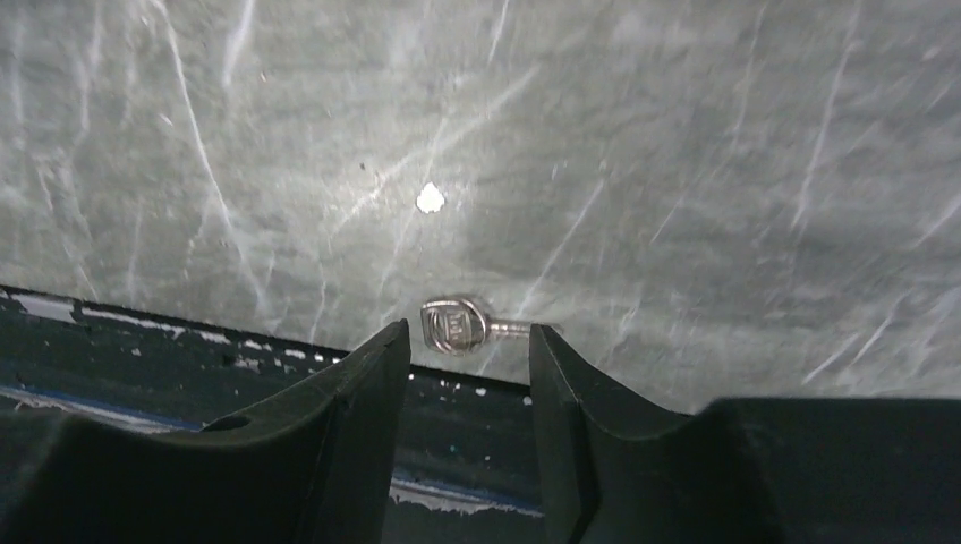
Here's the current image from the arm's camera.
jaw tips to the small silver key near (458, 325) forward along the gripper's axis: 1.0 in
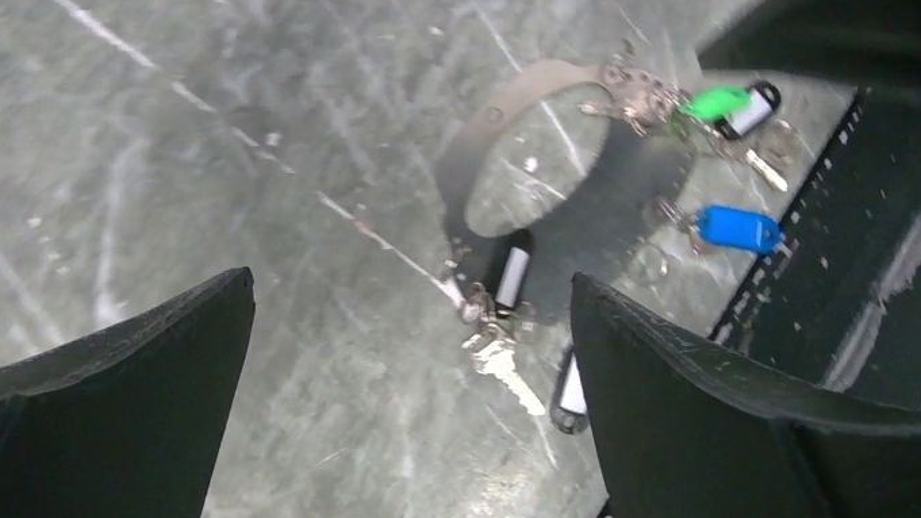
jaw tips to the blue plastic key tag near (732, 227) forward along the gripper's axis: 4.7 in
